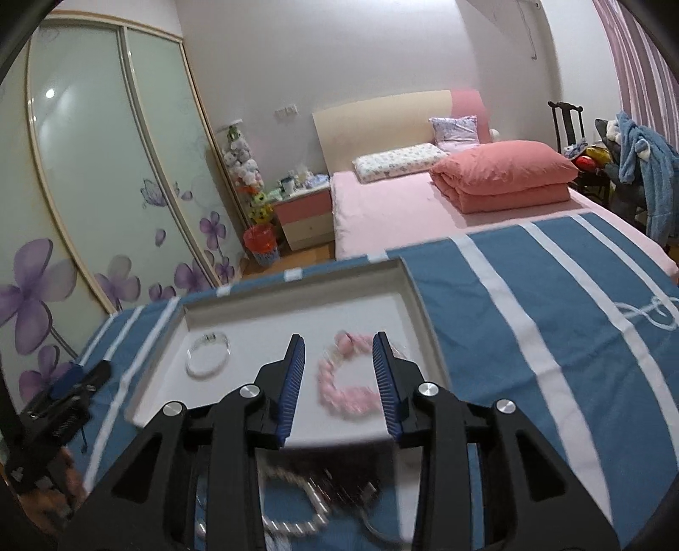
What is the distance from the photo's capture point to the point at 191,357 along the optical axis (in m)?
0.29

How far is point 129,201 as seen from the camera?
95.7 cm

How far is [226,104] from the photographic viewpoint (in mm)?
1689

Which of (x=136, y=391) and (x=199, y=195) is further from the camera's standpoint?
(x=199, y=195)

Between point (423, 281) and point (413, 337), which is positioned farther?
point (423, 281)

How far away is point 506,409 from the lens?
6.0cm

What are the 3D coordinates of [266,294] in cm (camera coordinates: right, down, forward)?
(-9.4, 2.5, 32.9)

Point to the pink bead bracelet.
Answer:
[349,392]

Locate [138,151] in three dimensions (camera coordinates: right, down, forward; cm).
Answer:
(-112.0, -68.8, 101.4)

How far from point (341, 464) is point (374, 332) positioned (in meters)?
0.14

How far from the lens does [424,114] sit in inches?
68.04

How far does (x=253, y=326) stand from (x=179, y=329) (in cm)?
12.4

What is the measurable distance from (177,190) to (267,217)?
81.3 cm

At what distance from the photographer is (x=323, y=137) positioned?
1854mm

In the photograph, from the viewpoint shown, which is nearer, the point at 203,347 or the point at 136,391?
the point at 136,391

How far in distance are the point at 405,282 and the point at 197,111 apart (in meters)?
2.28

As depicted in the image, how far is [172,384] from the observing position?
257mm

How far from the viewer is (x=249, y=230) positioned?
2005 millimetres
